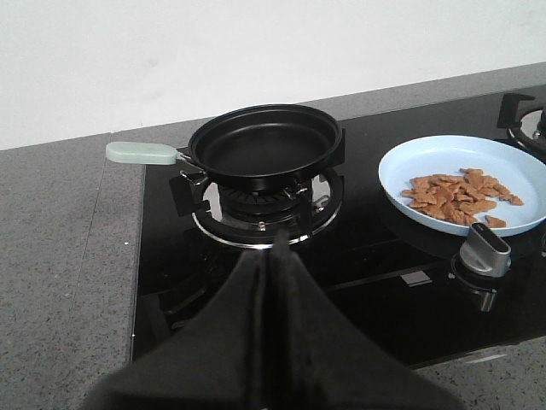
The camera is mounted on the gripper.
Which lies at the greater depth: the point at <73, 85> or the point at <88, 363>? Reply in plain English.
Answer: Of the point at <73, 85> and the point at <88, 363>, the camera is farther from the point at <73, 85>.
Tell me the distance from the camera to the point at <124, 21>. No need to be exact. Reply in plain English.
Answer: The range from the camera to the point at <124, 21> is 61 cm.
Guess how far the point at <191, 275> is from the lens. No need to be exact. Reply in plain English.
Answer: The point at <191, 275> has a depth from the camera of 41 cm.
